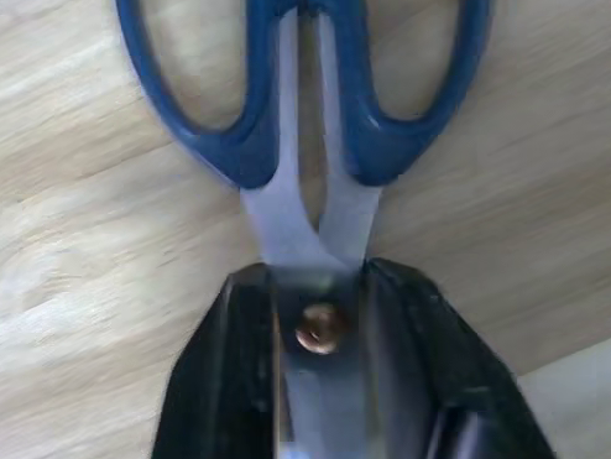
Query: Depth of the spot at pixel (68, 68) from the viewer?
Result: about 108 mm
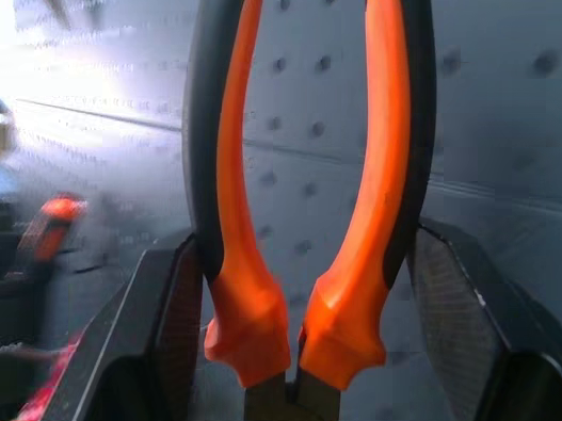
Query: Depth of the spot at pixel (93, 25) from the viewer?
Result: about 298 mm
